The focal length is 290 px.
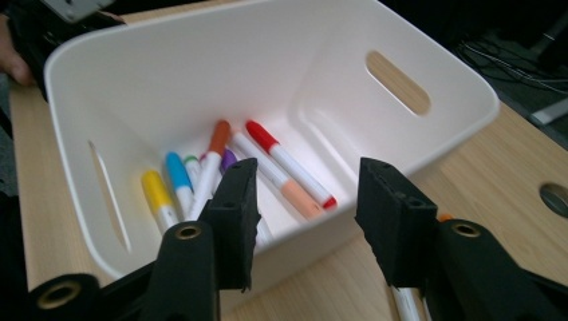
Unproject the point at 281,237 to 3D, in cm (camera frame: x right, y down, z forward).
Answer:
(-0.1, 3.2, 12.1)

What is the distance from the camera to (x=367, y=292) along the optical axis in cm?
25.8

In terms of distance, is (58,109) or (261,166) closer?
(58,109)

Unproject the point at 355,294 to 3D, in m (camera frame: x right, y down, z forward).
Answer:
(0.064, 0.119, 0.255)

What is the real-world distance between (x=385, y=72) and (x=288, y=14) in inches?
9.16

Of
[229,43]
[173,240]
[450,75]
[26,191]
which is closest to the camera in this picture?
[173,240]

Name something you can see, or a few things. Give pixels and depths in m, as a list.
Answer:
- marker [406, 302]: 0.244 m

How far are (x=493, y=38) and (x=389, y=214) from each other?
2.348 metres

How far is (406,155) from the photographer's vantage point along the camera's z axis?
0.927 feet

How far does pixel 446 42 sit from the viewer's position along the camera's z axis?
1.561m

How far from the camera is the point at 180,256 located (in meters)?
0.060

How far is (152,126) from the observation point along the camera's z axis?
0.875 ft

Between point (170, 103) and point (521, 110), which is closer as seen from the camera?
point (170, 103)

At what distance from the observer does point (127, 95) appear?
0.231 m

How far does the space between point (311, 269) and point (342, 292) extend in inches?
1.28

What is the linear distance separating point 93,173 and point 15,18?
0.219m

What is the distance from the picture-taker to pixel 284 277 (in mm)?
249

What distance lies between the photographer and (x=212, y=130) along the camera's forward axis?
31.3 cm
